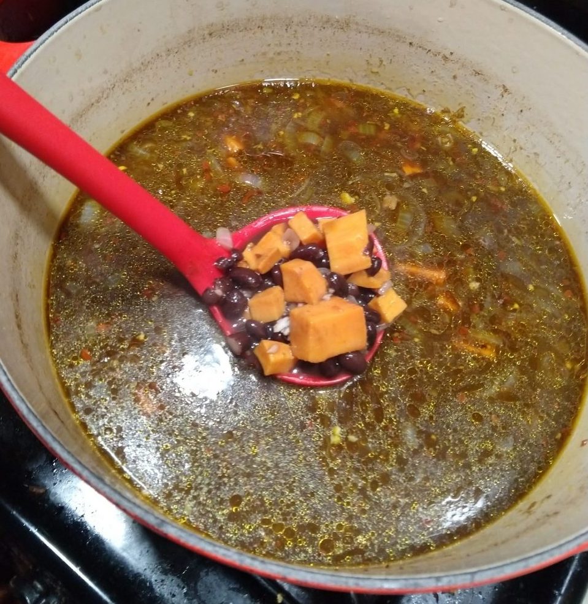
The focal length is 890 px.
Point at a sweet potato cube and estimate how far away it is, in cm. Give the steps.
Position in the image: (327, 329)
Edges: (290, 337), (365, 321)
Size in pixels = √((365 − 290)² + (337 − 321)²) = 77 px
Physical size ≈ 2.9 cm
Depth = focal length × physical size ÷ size in pixels = 890 × 2.9 ÷ 77 = 33.5 cm
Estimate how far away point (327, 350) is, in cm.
33.8
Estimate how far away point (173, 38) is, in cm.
39.9
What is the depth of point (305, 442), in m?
0.34
